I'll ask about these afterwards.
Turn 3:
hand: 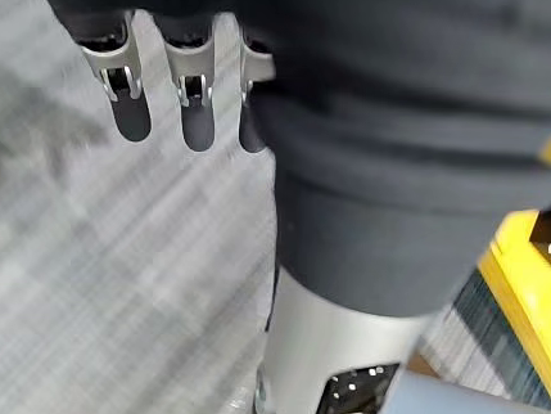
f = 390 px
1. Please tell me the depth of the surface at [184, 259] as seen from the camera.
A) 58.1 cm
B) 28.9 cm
A)
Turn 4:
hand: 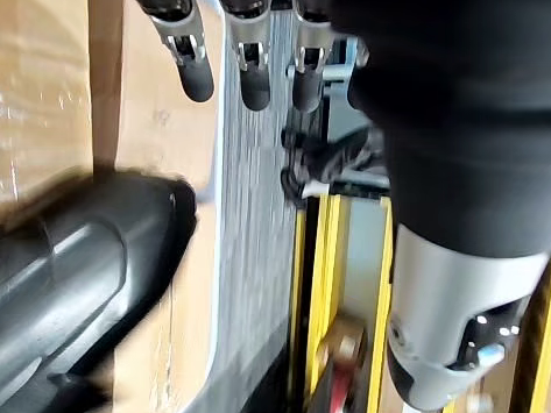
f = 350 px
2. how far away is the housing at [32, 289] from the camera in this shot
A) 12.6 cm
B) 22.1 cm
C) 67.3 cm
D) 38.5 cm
B)
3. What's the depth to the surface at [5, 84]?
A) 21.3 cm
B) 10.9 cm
A)
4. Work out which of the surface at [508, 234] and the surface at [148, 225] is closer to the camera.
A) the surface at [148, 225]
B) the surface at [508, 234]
B)
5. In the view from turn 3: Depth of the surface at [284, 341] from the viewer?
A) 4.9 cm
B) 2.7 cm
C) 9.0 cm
C)
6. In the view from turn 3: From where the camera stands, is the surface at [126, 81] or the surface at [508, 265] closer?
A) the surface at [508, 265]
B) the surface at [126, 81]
B)
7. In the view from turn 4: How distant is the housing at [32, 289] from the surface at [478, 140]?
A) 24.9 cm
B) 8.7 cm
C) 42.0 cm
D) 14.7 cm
A)
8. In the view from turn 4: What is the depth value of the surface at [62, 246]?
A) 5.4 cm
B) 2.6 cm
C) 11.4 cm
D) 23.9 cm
D)
